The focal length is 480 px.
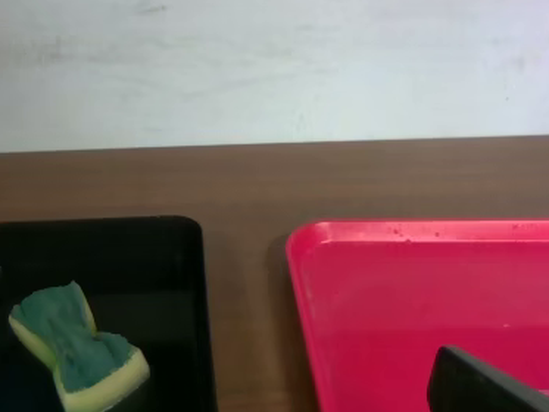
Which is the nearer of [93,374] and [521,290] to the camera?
[93,374]

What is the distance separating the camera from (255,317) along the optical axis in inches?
13.90

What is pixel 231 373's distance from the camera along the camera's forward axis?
30.6 cm

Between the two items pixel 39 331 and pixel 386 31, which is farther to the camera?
pixel 386 31

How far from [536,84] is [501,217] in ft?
0.834

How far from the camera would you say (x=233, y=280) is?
388 millimetres

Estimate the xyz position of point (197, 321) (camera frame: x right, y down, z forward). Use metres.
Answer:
(-0.055, 0.083, 0.339)

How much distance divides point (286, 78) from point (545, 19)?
0.311 metres

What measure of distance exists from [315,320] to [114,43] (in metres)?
0.390

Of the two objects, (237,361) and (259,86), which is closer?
(237,361)

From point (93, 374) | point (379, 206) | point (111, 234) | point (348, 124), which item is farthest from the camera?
point (348, 124)

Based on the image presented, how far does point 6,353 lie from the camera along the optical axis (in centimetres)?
29.7

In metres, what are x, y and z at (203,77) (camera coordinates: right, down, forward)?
(-0.087, -0.156, 0.575)

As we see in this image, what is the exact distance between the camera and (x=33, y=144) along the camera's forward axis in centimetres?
57.5

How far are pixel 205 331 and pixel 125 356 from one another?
0.165 ft

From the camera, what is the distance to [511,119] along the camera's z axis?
0.683 meters

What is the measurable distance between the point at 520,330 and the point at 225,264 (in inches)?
8.63

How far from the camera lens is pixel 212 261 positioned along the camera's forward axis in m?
0.408

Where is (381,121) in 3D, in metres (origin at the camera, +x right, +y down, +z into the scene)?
(0.136, -0.110, 0.649)

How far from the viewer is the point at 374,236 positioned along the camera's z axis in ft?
1.462

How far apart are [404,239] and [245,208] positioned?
152 mm

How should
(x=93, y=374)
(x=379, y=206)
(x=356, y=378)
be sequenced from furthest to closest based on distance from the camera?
(x=379, y=206) → (x=356, y=378) → (x=93, y=374)

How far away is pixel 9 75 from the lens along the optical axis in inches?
20.77
